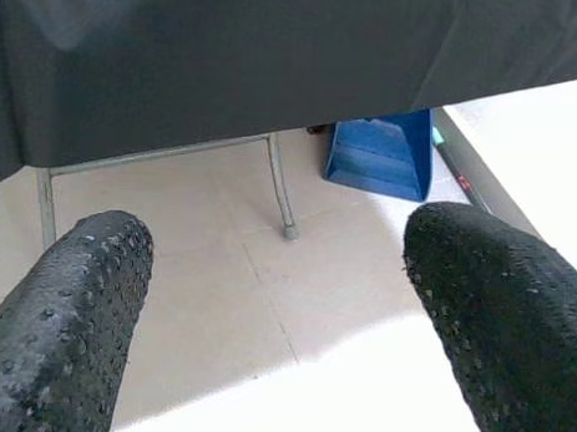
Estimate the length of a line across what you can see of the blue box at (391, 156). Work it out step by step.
Actual size ≈ 23.3 cm
Edges: (325, 156), (431, 156)
Size in pixels = 431 − 325 = 106 px
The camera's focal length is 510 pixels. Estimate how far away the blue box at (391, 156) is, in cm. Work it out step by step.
Distance = focal length × actual size ÷ size in pixels = 510 × 23.3 ÷ 106 = 112.1 cm
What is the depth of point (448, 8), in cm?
31.8
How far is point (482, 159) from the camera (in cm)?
111.9
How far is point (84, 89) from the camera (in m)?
0.26
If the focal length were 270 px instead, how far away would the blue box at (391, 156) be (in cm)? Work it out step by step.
Distance = focal length × actual size ÷ size in pixels = 270 × 23.3 ÷ 106 = 59.3 cm
